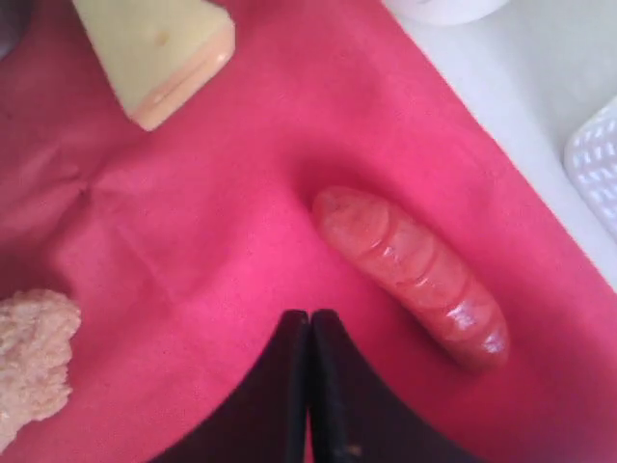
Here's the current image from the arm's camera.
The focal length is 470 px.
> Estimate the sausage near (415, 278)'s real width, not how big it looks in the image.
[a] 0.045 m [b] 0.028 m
[b]
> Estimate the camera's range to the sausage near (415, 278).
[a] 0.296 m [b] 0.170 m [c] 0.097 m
[b]
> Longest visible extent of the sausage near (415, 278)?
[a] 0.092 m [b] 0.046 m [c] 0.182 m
[a]
